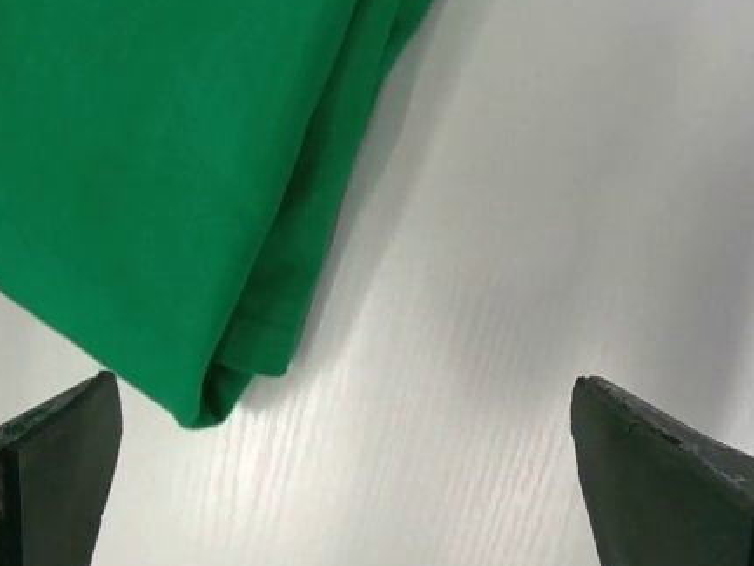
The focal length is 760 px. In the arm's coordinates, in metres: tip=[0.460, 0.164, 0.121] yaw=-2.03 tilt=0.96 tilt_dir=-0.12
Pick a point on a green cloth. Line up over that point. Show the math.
Green cloth: at (100, 103)
Going straight down, the gripper lands at: (481, 362)
Gap right in the picture ~ -0.135 m
Gap up in the picture ~ 0.090 m
Picture right, in the arm's axes = (cos(yaw), sin(yaw)) = (cos(-2.03), sin(-2.03)) = (-0.443, -0.896)
Picture up, in the arm's axes = (-sin(yaw), cos(yaw)) = (0.896, -0.443)
Move = gap right * picture right + gap up * picture up = -0.135 * (-0.443, -0.896) + 0.090 * (0.896, -0.443) = (0.140, 0.081) m
New position = tip + move = (0.460, 0.164) + (0.140, 0.081) = (0.600, 0.245) m
Length of the move = sqrt(0.140**2 + 0.081**2) = 0.162 m
Lined up to begin with (within 0.02 m)? 0.162 >= 0.02, so no
